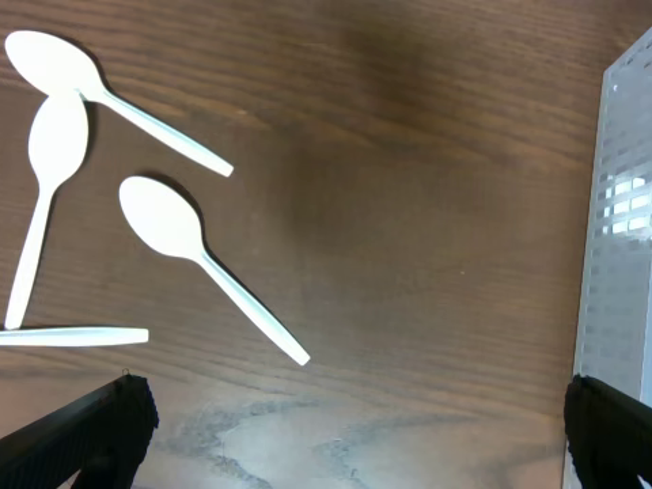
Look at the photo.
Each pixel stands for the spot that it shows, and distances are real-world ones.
Calculate the distance from the spot at x=94, y=401 to the spot at x=537, y=166. Round it. Reply in plain English.
Answer: The spot at x=94, y=401 and the spot at x=537, y=166 sit about 32 cm from each other.
Please tell me the depth of the spot at x=481, y=360 as seen from the camera. Round it. Reply in plain English.
Answer: The range from the camera to the spot at x=481, y=360 is 30 cm.
is the spot at x=94, y=401 nearer to camera compared to the spot at x=537, y=166
Reply YES or NO.
Answer: YES
Find the depth of the spot at x=283, y=117. Round it. Reply in plain English.
Answer: The spot at x=283, y=117 has a depth from the camera of 32 cm.
Distance of the spot at x=299, y=173 from the lens? Round it. Reply in plain English.
Answer: From the viewpoint of this photo, the spot at x=299, y=173 is 31 cm away.
Compute the depth of the spot at x=34, y=49 in camera coordinates. Round it. Reply in plain English.
Answer: Seen from the camera, the spot at x=34, y=49 lies at a depth of 31 cm.
How far does the spot at x=542, y=26 lie from the point of view of this shot? Round it. Reply in plain English.
Answer: The camera sees the spot at x=542, y=26 at a depth of 33 cm.
